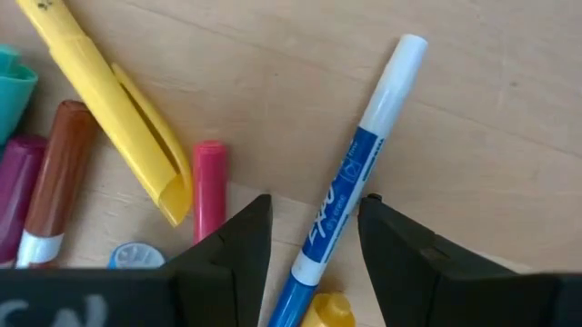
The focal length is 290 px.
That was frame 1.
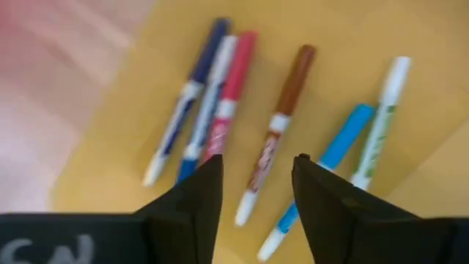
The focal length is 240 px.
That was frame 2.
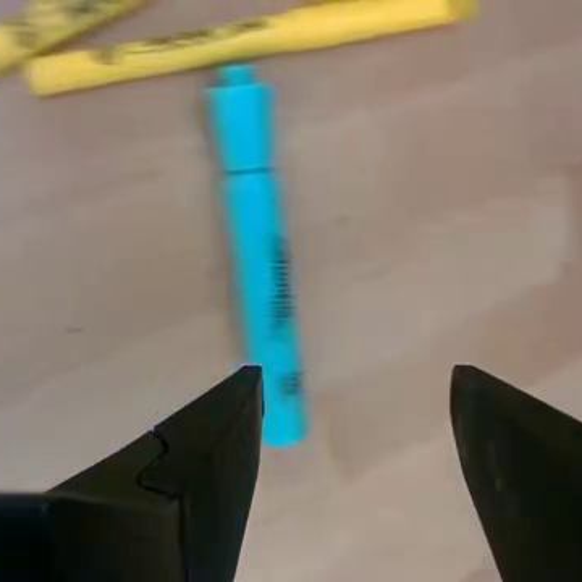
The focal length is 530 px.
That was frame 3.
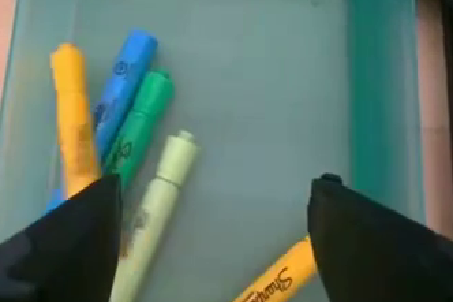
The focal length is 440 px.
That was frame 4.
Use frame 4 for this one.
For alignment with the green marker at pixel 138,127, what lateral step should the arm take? 2.9 cm to the left
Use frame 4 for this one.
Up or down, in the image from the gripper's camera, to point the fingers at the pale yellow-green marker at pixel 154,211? down
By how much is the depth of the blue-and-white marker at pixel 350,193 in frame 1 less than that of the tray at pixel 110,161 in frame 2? 10.1 cm
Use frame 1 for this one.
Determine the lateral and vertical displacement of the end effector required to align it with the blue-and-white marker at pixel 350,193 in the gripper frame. 0.9 cm to the right and 1.0 cm up
